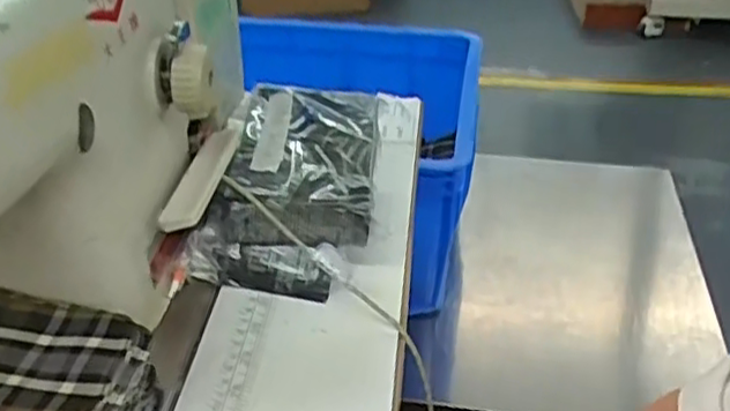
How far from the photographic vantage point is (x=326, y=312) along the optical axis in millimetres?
477

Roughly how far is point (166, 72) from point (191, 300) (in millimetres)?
143

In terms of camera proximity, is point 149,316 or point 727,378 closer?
point 727,378

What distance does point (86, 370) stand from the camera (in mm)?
376

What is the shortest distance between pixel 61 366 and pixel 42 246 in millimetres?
67

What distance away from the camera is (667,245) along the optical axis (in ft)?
3.054

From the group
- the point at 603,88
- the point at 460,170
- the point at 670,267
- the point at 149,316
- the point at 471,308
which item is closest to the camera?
the point at 149,316

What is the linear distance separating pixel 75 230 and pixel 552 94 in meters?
1.574

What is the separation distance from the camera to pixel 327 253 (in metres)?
0.461

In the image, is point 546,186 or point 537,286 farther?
point 546,186

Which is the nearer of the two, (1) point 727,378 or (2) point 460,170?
(1) point 727,378

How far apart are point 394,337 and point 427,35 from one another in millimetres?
570

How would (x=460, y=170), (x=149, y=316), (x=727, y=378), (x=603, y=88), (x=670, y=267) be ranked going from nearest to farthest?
(x=727, y=378), (x=149, y=316), (x=460, y=170), (x=670, y=267), (x=603, y=88)

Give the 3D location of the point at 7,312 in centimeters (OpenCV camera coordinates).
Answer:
(-18.7, 5.6, 40.8)

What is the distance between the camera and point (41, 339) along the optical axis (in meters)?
0.398

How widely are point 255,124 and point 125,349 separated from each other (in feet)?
0.662

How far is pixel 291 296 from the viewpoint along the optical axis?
491 mm

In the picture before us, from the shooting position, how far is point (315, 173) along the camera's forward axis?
500mm

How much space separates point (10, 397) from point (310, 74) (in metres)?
0.697

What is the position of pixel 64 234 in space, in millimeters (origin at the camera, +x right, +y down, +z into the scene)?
(-156, 15, 405)

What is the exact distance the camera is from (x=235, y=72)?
57.8cm

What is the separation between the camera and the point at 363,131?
21.16 inches

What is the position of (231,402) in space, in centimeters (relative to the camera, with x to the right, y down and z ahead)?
(-7.2, 10.7, 42.3)
